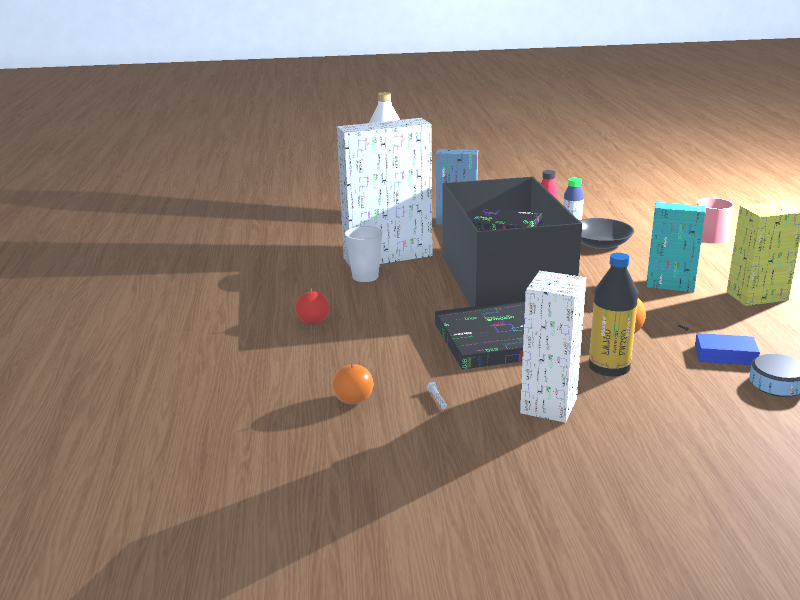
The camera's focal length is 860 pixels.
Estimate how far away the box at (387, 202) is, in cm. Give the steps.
Physical size ≈ 30.3 cm
Endpoints: (383, 122), (391, 261)
Apparent size = √((391 - 383)² + (261 - 122)²) = 139 px
Depth = focal length · physical size / apparent size = 860 · 30.3 / 139 = 187.5 cm
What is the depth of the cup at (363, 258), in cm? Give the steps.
Physical size ≈ 11.9 cm
Endpoints: (363, 226), (363, 281)
Apparent size = 281 - 226 = 55 px
Depth = focal length · physical size / apparent size = 860 · 11.9 / 55 = 186.1 cm
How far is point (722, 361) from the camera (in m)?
1.443
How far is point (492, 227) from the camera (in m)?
1.669
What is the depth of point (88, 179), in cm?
247.9
